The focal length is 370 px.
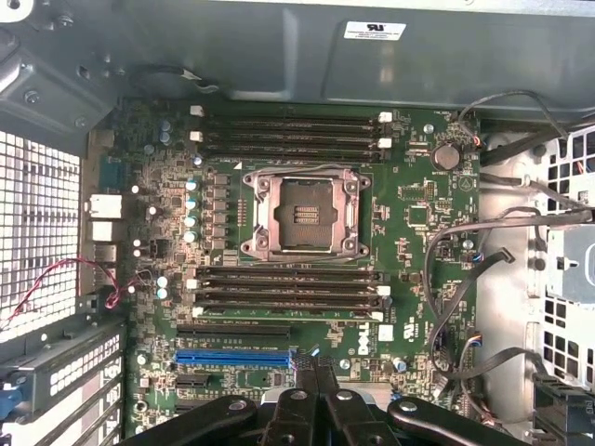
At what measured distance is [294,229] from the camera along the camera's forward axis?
299 millimetres

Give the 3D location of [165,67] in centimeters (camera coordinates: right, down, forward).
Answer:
(-8.9, -10.8, 24.5)

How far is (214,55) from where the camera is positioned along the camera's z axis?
0.232 meters

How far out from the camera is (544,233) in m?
0.313

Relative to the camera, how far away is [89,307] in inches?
10.69

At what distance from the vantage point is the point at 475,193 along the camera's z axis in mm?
305

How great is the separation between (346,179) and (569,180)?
18.2 cm

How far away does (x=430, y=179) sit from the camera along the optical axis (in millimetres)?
304

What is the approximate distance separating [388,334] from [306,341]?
0.068 meters

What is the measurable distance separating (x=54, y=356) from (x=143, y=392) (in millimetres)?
110

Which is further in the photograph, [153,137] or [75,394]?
[153,137]

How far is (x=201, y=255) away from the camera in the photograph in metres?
0.300

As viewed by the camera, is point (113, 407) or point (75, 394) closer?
point (75, 394)

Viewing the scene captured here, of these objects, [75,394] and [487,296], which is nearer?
[75,394]

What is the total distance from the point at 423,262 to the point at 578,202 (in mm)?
127

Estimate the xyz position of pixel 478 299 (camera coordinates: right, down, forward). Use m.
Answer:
(0.160, 0.064, 0.320)

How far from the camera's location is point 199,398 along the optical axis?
299 millimetres
